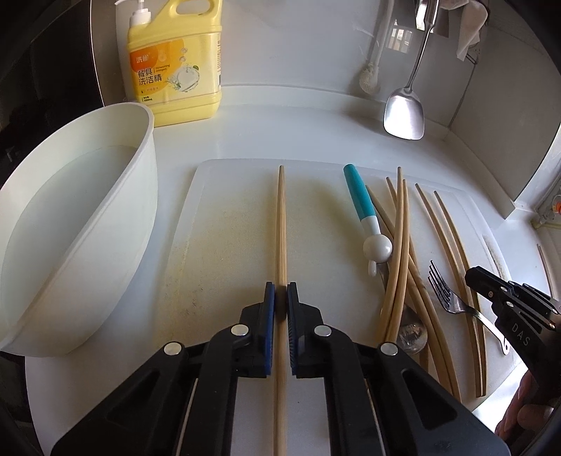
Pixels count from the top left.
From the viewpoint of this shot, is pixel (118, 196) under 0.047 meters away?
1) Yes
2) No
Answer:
2)
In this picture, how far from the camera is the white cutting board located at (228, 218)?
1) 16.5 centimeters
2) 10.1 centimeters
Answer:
1)
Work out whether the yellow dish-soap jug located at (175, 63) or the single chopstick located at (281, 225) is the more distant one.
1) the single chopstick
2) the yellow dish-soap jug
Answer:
2)
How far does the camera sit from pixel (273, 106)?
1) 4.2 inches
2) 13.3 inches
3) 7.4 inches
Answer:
2)
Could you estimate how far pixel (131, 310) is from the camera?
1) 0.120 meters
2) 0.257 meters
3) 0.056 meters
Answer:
1)
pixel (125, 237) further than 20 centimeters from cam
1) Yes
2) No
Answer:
2)
